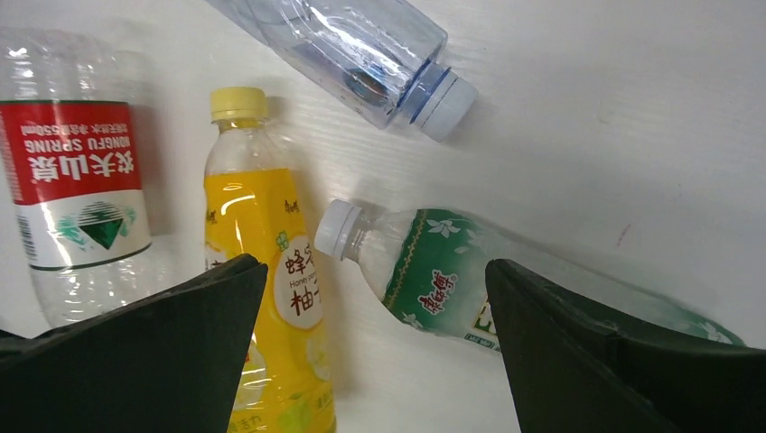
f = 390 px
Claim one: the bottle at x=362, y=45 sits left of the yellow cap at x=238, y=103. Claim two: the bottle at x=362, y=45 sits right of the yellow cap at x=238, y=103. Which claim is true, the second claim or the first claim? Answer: the second claim
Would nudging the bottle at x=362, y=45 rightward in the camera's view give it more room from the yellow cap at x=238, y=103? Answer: yes
